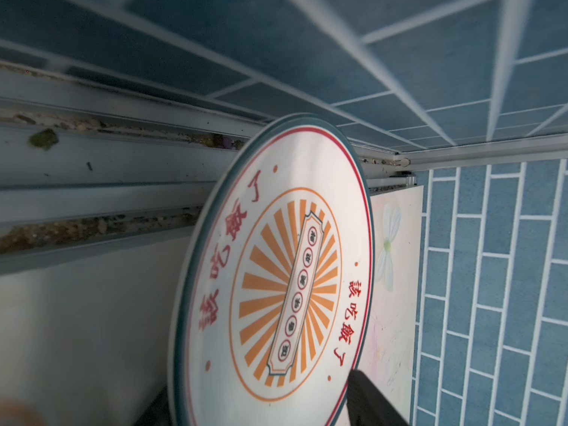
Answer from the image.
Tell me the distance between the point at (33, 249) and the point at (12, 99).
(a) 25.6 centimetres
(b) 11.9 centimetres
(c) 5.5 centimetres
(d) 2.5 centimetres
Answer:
c
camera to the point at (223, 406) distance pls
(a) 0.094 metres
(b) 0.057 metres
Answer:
a
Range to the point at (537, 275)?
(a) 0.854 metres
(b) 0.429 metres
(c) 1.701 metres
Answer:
b
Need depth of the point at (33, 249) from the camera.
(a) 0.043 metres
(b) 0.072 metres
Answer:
b
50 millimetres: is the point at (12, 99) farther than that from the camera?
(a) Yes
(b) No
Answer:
a
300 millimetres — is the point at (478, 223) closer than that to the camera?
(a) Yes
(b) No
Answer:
b
